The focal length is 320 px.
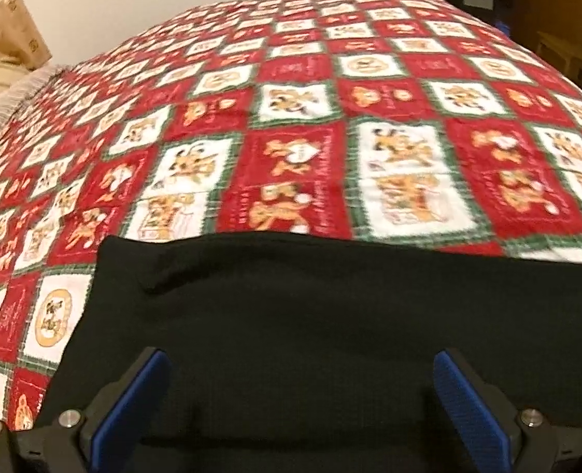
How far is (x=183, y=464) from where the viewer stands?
0.123 meters

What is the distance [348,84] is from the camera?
1.084ft

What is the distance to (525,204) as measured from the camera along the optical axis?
190 millimetres

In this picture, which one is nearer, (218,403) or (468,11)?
(218,403)

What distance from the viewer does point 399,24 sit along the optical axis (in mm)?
479

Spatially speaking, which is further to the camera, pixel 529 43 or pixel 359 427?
pixel 529 43

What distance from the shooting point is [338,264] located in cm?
17.6

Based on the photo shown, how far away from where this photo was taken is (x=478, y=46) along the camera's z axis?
38.9cm

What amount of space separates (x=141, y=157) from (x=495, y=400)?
35.4 cm

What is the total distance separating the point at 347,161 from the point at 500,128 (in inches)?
6.47

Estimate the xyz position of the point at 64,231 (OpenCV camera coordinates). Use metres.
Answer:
(-0.238, -0.010, 0.272)

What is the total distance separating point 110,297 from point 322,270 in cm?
14.1

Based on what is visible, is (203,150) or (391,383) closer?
(391,383)

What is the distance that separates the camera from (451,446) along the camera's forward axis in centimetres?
10.7

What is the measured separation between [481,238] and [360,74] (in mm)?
260

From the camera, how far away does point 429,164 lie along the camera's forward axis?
0.232 m

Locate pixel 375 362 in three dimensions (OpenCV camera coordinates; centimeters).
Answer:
(4.0, 6.0, 14.0)

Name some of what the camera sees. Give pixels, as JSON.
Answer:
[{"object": "striped pillow", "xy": [13, 103]}]
